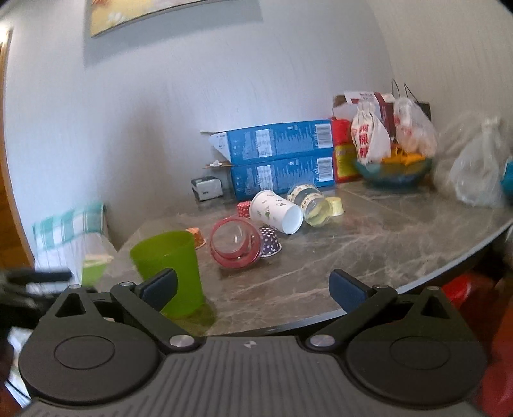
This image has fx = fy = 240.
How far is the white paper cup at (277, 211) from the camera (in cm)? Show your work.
Real size: about 9.5 cm
Opposite edges: (252, 201), (302, 222)
Apparent size = sqrt((302 - 252)^2 + (222 - 201)^2) = 54 px
Depth = focal length * real size / apparent size = 240 * 9.5 / 54 = 42.2 cm
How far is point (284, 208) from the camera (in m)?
0.380
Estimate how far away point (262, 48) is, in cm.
76.9
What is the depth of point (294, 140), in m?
0.634
